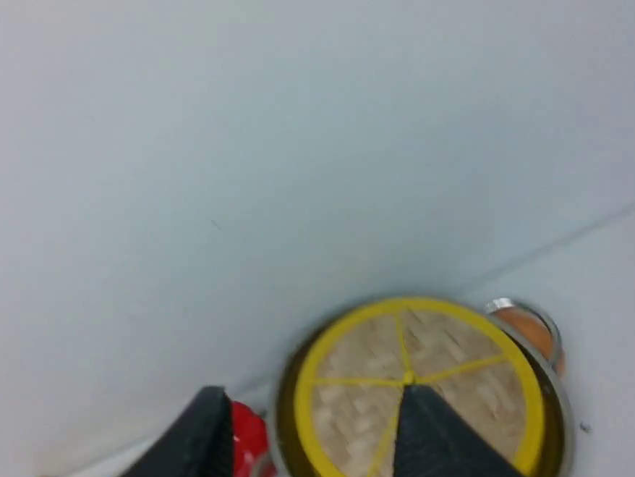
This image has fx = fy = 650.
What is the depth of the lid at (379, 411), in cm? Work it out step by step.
True size ≈ 22.5 cm
Opposite edges: (299, 438), (528, 364)
Apparent size = √((528 − 299)² + (438 − 364)²) = 241 px
Depth = focal length × true size / apparent size = 650 × 22.5 / 241 = 60.7 cm
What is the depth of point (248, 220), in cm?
53.1
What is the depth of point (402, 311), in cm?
66.5
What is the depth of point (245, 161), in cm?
49.0
